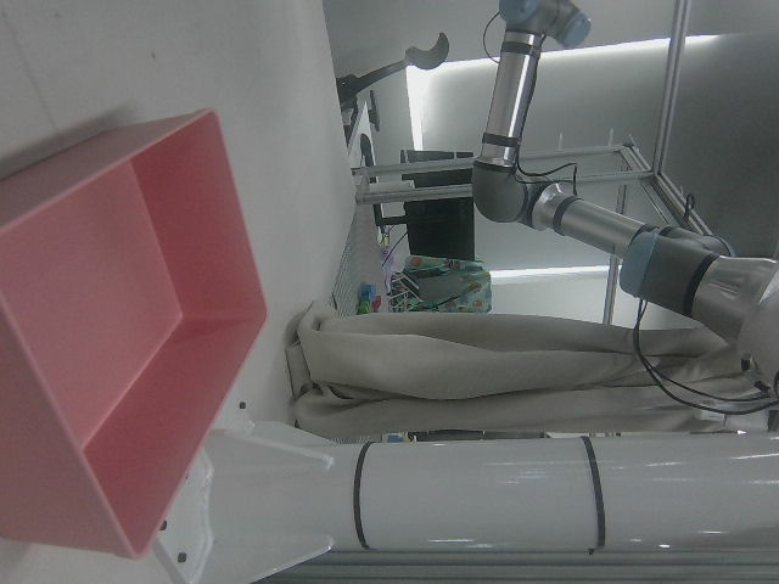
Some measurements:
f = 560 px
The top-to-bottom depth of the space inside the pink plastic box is 10 centimeters.
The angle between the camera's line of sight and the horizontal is 8 deg.
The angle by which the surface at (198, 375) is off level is 89 deg.
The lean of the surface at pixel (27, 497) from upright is 3 deg.
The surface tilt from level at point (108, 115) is 0 deg.
